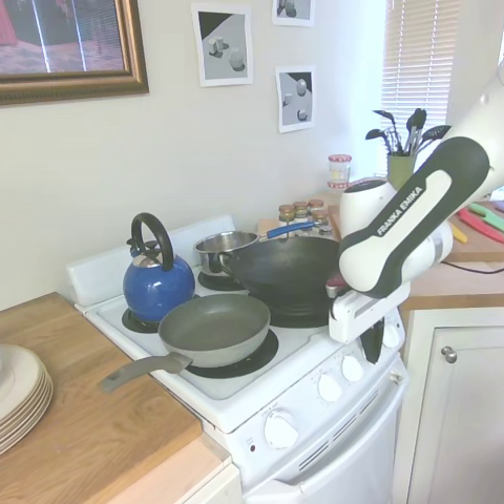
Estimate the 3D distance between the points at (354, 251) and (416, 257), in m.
0.083
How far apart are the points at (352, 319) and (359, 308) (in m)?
0.026
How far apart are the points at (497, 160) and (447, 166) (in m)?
0.044
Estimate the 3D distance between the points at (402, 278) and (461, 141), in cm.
19.5
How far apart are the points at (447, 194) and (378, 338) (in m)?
0.395
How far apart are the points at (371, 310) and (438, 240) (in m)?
0.193
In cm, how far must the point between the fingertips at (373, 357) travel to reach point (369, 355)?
1.3
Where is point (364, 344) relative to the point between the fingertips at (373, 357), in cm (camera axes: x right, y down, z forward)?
-2.1, -2.8, -1.5
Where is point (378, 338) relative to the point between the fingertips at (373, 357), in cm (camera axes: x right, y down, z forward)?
0.1, -4.2, -2.6
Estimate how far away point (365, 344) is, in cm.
77.6
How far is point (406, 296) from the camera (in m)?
0.782
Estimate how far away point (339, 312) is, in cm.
68.0
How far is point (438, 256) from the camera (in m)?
0.582
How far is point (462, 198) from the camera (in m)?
0.441
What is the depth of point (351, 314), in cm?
68.6
